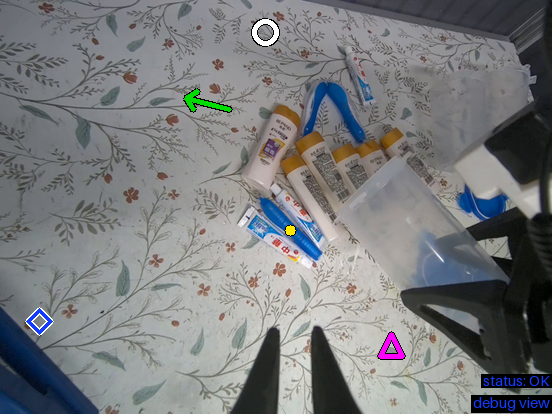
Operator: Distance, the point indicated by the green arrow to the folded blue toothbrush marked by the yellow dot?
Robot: Approximately 22.1 cm.
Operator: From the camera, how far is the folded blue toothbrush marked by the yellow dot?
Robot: Approximately 29.6 cm.
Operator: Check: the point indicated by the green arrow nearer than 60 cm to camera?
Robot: Yes.
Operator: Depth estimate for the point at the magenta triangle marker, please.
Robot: Approximately 30.5 cm.
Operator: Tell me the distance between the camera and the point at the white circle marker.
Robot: Approximately 37.9 cm.
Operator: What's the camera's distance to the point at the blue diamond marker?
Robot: Approximately 24.4 cm.
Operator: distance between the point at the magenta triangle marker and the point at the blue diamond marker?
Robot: Approximately 39.9 cm.
